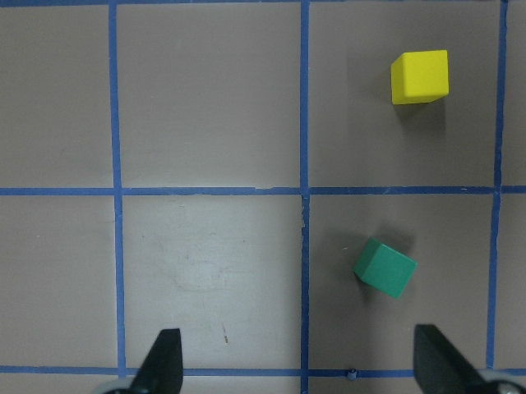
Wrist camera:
> how do i move the hand so it points straight at the yellow cube @ [419, 76], left/right and up/down
A rough figure will do. Answer in a sentence.
Aligning the claw with the yellow cube @ [419, 76] in the tool frame takes 16 centimetres right and 16 centimetres up.
> Which way should I jog the tool to line it up with the green cube @ [385, 267], left or right? Answer in a sentence.
Relative to the end effector, the green cube @ [385, 267] falls on the right.
> find the forward offset of the green cube @ [385, 267] from the fingertips along the tool axis
A rough figure will do. Answer in a sentence.
The fingertips would draw level with the green cube @ [385, 267] after a forward move of 27 centimetres.
